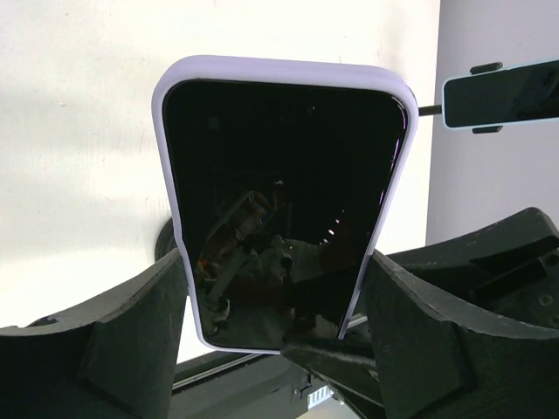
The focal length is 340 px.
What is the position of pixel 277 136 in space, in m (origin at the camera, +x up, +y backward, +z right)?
(0.023, -0.100, -0.001)

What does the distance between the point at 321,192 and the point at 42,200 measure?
31.6 centimetres

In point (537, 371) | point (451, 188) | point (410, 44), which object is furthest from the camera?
point (451, 188)

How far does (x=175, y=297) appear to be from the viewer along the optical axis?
0.390 feet

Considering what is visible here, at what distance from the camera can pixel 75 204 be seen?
33.8 cm

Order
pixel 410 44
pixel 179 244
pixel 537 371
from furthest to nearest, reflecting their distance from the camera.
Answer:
1. pixel 410 44
2. pixel 179 244
3. pixel 537 371

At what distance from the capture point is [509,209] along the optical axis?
674 mm

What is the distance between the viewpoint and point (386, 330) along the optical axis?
0.363 feet

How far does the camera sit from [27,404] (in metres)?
0.056

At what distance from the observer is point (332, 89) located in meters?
0.091

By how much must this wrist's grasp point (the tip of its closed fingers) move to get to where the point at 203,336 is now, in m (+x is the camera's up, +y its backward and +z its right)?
(-0.044, -0.022, -0.038)

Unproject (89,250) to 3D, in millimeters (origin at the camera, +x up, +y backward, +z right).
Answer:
(-36, -351, -198)

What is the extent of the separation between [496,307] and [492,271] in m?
0.018

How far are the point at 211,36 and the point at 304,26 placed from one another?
153mm

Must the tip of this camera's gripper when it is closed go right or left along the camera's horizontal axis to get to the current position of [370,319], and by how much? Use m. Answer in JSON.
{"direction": "right", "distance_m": 0.036}

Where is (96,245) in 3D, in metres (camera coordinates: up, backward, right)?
(-0.032, -0.355, -0.193)

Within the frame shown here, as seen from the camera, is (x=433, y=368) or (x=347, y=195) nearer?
(x=433, y=368)

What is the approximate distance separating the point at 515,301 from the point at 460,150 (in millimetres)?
666

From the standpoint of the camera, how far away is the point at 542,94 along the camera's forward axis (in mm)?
432

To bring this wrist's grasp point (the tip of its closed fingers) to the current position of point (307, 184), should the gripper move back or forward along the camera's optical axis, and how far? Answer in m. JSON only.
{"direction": "back", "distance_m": 0.037}

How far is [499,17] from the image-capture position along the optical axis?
656 mm

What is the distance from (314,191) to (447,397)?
68 mm

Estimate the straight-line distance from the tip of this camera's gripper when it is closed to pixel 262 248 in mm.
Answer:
19

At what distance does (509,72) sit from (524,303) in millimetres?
418

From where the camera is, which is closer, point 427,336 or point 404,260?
point 427,336

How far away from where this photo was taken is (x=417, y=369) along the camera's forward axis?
0.279ft

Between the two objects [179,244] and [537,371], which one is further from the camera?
[179,244]
